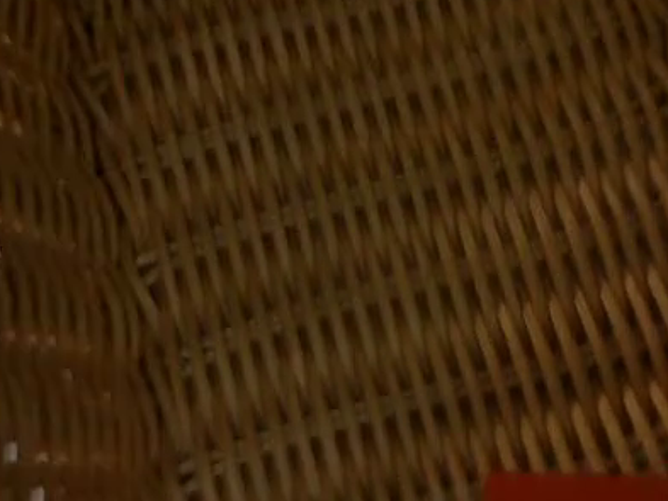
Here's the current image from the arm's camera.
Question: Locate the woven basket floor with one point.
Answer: 345,289

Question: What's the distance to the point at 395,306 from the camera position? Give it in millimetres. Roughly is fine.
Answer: 228 millimetres

